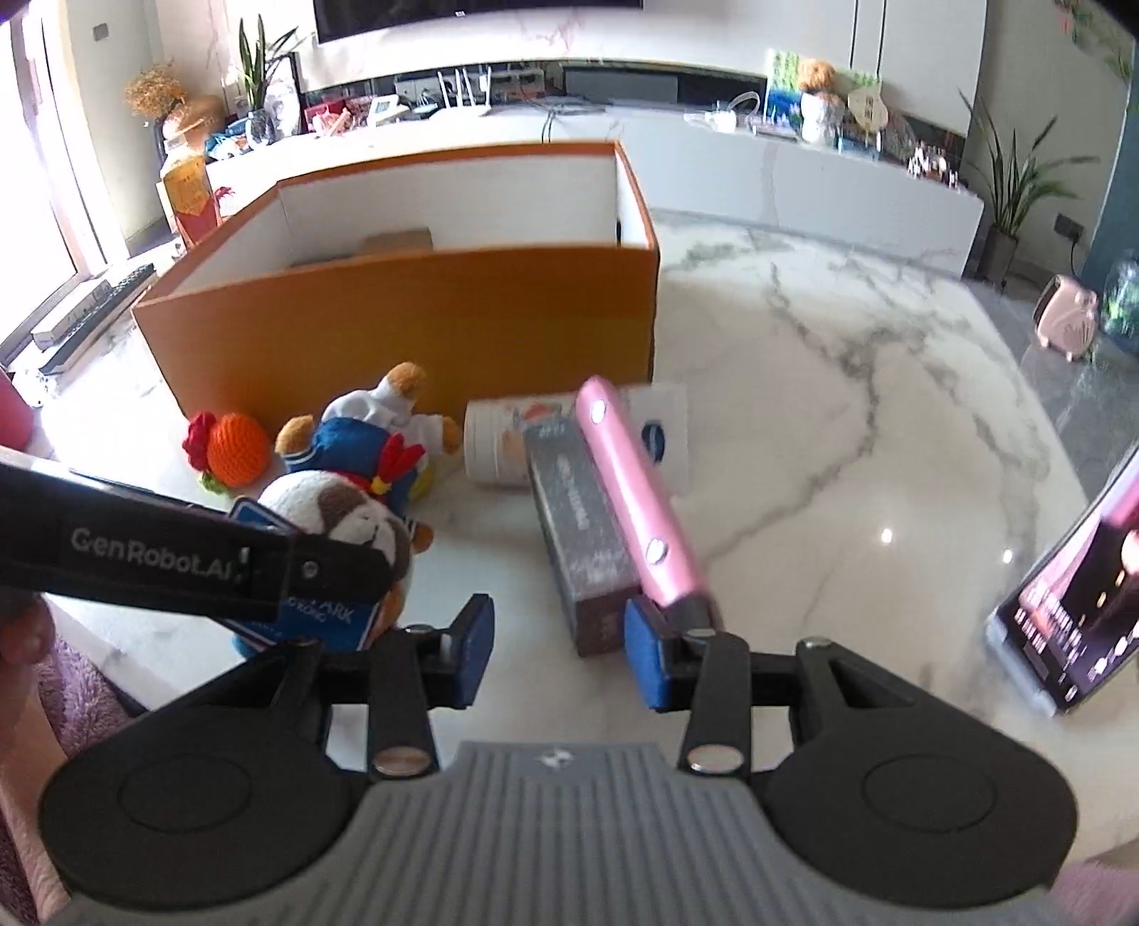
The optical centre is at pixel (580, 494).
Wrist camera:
Compute the position of the white printed cylinder relative to the camera in centimeters. Axis convention: x right, y down, z forward.
(-3.0, -1.9, 25.7)

